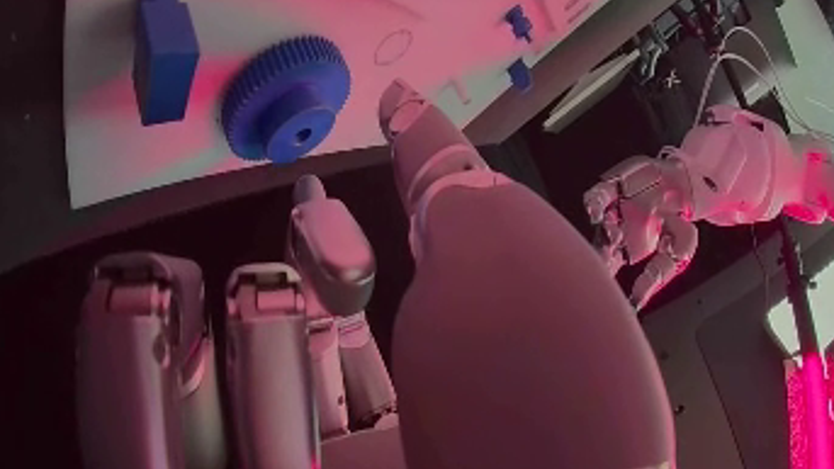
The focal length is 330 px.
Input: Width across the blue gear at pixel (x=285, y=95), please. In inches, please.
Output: 2
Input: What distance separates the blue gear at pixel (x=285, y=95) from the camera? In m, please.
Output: 0.12
